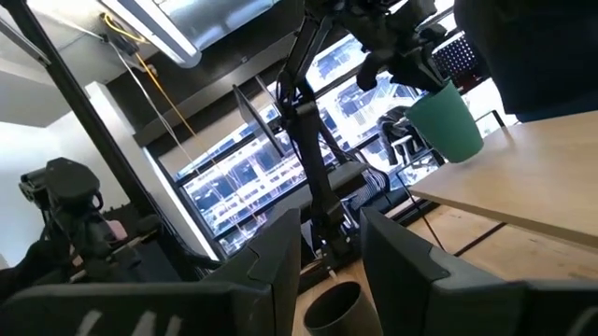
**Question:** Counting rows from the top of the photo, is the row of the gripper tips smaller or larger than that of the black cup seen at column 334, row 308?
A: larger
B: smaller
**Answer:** B

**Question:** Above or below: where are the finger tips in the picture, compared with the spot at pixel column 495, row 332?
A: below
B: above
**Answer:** B

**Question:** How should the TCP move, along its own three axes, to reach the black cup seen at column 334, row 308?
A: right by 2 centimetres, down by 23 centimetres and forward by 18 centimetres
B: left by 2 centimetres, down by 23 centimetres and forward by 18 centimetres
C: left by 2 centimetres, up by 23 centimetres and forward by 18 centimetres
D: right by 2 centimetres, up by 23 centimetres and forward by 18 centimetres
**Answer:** A

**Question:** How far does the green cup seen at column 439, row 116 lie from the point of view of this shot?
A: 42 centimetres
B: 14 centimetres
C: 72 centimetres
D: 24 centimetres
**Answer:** A

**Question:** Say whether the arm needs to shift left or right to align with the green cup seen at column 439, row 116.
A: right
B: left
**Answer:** A

